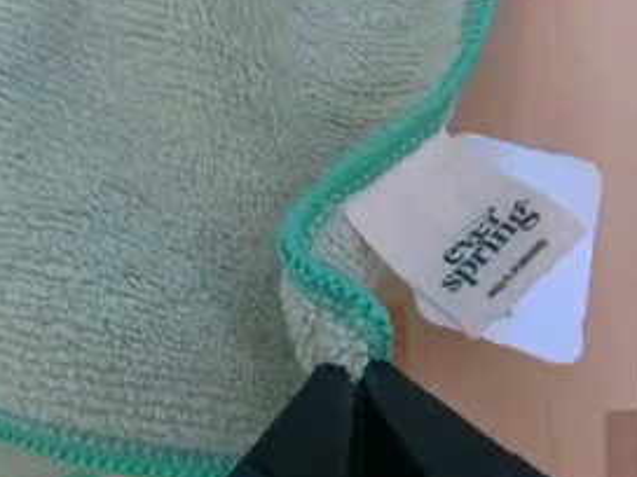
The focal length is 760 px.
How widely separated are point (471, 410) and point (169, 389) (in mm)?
70

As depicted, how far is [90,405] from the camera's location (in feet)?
0.453

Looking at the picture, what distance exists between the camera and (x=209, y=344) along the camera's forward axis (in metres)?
0.144

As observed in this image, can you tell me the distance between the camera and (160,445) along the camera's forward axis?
0.138 meters

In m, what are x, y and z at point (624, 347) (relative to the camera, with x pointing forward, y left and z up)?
(0.171, -0.068, -0.024)

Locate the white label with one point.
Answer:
(490,246)

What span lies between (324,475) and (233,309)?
0.078 metres

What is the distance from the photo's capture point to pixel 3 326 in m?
0.139

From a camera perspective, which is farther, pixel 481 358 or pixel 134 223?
pixel 481 358

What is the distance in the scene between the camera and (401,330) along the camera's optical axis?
0.171 m

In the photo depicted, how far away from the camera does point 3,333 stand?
13.9 centimetres

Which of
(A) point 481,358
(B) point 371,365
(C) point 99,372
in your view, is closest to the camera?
(B) point 371,365

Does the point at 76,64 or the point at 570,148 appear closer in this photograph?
the point at 76,64

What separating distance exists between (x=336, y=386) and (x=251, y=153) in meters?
0.069

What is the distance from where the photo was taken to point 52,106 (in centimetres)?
14.9

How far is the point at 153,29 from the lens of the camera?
0.153 meters

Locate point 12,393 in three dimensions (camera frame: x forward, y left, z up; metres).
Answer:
(0.137, 0.057, -0.029)

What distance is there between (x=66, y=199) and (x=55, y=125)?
15 mm
